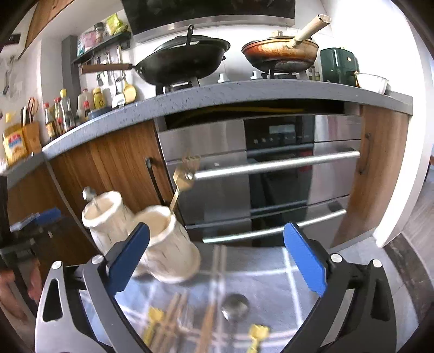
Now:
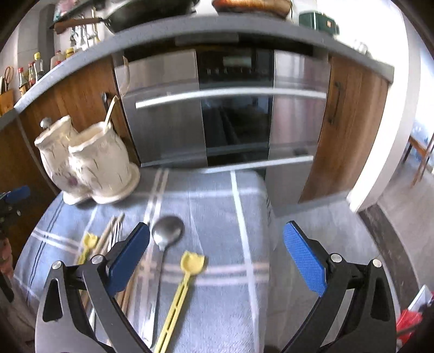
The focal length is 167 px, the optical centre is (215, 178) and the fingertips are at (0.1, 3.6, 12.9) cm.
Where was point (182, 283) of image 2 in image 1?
[251, 347]
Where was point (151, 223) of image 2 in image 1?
[218, 301]
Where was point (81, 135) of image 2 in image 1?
[137, 218]
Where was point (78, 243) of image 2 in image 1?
[141, 314]
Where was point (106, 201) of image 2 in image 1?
[170, 281]
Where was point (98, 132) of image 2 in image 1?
[164, 225]
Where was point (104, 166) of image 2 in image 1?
[171, 257]
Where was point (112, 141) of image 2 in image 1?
[179, 233]
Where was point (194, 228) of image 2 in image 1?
[256, 304]
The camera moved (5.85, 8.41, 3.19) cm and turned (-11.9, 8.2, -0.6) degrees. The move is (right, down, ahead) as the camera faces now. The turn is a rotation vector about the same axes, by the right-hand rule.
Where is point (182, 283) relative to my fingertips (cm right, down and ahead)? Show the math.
In image 1: (251, 347)
Lens distortion: too large to triangulate
Depth by eye ≈ 14.7 cm
Right of the camera ≈ -3.4 cm
Down from the camera ≈ 11.0 cm
Offset = (right, down, depth) − fingertips = (-3.4, 11.0, 14.7) − (0.1, 3.6, 12.9) = (-3.5, 7.4, 1.8) cm
Is that point where the fingertips would close? no
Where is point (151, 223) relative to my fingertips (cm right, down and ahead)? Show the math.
In image 1: (218, 301)
Lens distortion: too large to triangulate
Depth by eye ≈ 21.3 cm
Right of the camera ≈ -8.8 cm
Down from the camera ≈ 6.3 cm
Offset = (right, down, depth) − fingertips = (-8.8, 6.3, 21.3) − (0.1, 3.6, 12.9) = (-8.9, 2.7, 8.4) cm
Is that point where the fingertips would close? no
